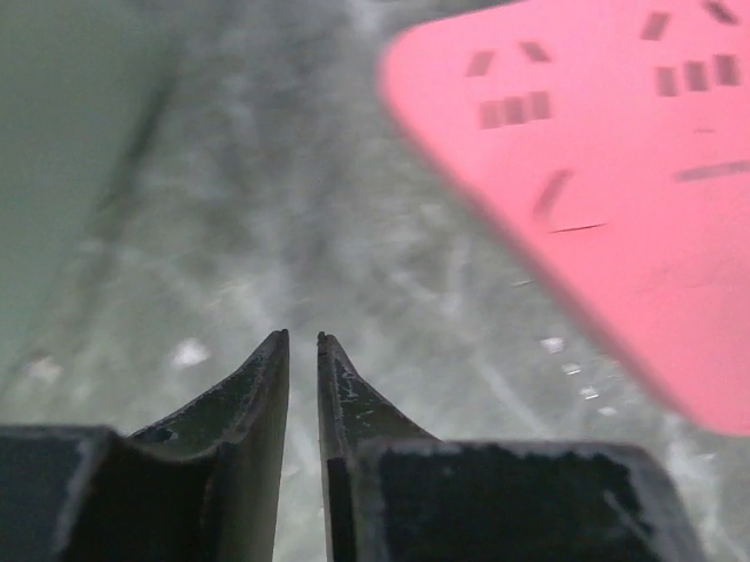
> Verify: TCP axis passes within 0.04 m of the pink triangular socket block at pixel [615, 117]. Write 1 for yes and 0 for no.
0
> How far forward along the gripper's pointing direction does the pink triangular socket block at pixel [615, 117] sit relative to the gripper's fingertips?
1.2 in.
